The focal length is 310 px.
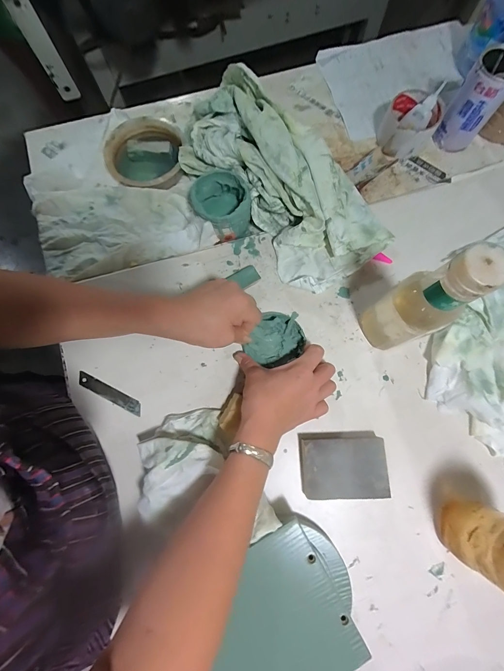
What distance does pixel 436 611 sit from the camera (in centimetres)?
35.6

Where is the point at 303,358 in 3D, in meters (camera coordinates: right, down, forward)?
(0.061, 0.028, 0.366)

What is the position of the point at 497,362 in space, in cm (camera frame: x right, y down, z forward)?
(31.5, 3.5, 39.2)

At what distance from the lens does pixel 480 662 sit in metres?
0.348

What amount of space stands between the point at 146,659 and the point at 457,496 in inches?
14.53

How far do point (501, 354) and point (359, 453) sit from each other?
0.224m

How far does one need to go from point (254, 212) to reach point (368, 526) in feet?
1.470

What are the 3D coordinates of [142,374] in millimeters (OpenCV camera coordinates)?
(-151, 54, 421)

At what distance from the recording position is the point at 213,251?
17.61 inches

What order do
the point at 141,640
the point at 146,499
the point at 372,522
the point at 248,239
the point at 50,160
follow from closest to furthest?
1. the point at 141,640
2. the point at 146,499
3. the point at 372,522
4. the point at 248,239
5. the point at 50,160

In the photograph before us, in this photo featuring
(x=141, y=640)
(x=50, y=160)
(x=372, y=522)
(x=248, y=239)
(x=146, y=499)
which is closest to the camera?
(x=141, y=640)

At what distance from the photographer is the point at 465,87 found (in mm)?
444

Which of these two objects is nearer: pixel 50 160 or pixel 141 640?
pixel 141 640

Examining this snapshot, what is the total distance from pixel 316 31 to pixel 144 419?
160.9cm

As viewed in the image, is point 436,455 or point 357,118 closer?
point 436,455

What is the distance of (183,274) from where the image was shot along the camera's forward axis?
0.446 meters

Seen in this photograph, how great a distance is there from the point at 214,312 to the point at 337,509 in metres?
0.288

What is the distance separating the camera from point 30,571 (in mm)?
183

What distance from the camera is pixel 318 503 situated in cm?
38.4

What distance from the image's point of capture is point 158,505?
1.089ft

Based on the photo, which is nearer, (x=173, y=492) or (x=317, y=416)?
(x=173, y=492)

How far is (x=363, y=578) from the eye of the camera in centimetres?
36.3

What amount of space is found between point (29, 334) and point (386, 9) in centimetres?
184.2
